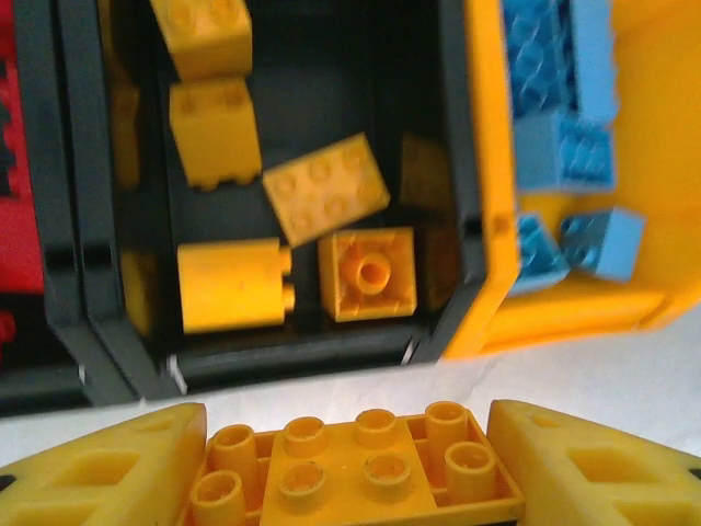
Q: From where this photo was taken, how far away is the yellow bin at column 658, row 32? Report lengths in centimeters.
A: Maybe 19.4 centimetres.
Q: How broad is the yellow-orange lego at column 332, row 186? Report lengths in centimeters.
A: The yellow-orange lego at column 332, row 186: about 3.3 centimetres.
Q: I want to know how far the yellow-orange lego at column 332, row 186 is from the camera. Report lengths in centimeters.
A: Estimated at 18.6 centimetres.
Q: What's the end-to-end length of the yellow-orange lego at column 332, row 186? Report lengths in centimeters.
A: 4.9 centimetres.
